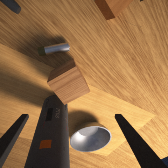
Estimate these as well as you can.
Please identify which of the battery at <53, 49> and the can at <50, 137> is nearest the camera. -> The can
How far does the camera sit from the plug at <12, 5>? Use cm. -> 11.4 centimetres
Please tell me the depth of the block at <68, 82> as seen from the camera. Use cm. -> 13.9 centimetres
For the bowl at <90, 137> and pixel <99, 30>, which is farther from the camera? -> The bowl at <90, 137>
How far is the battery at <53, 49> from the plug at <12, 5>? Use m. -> 0.072 metres
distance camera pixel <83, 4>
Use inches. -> 5.5 inches
